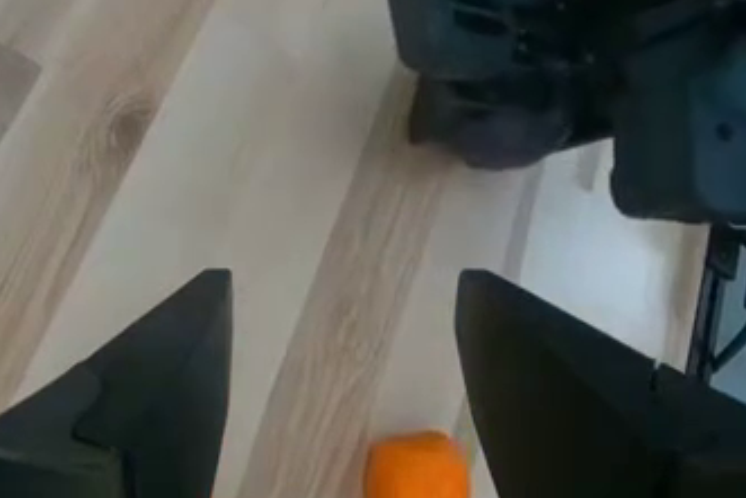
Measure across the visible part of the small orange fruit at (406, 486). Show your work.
Physical span ~ 4.0 cm
Endpoints: (366, 486), (469, 486)
Span in the image = 469 - 366 = 103 px
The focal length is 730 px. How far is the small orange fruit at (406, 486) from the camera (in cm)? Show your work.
Distance from the camera = focal length * physical span / span in the image = 730 * 4.0 / 103 = 28.3 cm
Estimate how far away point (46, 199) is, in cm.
25.4
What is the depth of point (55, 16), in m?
0.266
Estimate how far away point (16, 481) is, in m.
0.038
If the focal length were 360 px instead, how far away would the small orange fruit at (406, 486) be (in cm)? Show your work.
Distance from the camera = focal length * physical span / span in the image = 360 * 4.0 / 103 = 14.0 cm
